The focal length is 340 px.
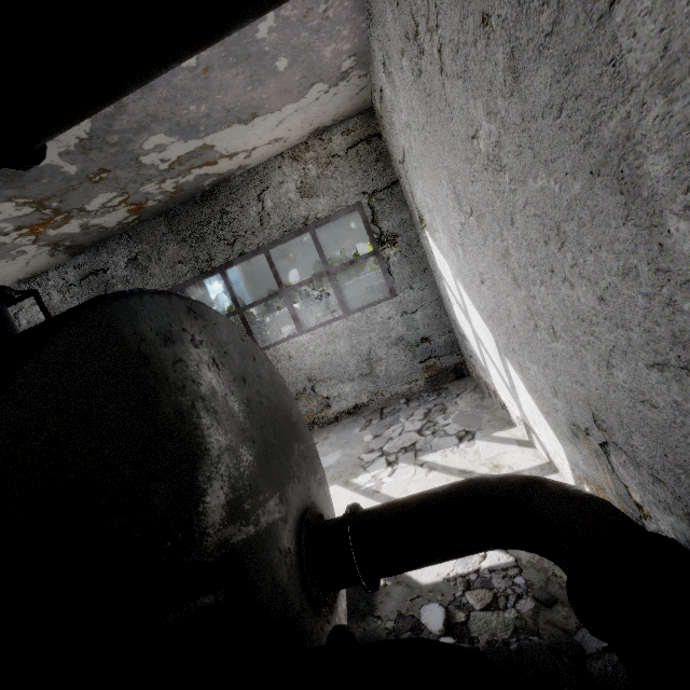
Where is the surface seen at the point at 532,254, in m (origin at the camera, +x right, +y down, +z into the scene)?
(1.55, -0.75, 2.87)

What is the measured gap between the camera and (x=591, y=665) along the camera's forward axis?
251 centimetres

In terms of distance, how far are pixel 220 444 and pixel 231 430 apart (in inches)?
8.0

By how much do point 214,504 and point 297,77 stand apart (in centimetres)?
676

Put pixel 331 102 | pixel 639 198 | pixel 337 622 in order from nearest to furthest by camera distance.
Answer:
pixel 639 198 → pixel 337 622 → pixel 331 102

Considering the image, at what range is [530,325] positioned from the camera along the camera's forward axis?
3.48 metres

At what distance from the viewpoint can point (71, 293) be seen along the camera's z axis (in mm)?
9633

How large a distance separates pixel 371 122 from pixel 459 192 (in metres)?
5.27

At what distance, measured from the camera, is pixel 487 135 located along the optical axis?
2824mm

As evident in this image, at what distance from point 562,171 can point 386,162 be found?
6959 mm

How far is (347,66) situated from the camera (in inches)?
245

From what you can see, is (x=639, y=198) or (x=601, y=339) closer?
(x=639, y=198)

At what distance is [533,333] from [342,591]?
3278 millimetres

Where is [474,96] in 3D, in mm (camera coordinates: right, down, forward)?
(1050, -2008, 2787)

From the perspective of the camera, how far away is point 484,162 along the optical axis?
10.1 ft

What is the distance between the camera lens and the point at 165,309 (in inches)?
98.0

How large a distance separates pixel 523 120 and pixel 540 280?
123cm

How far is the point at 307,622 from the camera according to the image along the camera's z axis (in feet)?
8.98

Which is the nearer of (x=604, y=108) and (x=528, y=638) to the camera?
(x=604, y=108)

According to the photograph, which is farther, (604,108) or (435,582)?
(435,582)

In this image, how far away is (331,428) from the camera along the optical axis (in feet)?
30.4

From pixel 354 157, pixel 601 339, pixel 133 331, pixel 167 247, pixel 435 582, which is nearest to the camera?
pixel 133 331

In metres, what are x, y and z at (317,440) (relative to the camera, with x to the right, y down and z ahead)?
(-0.71, 2.45, 8.86)
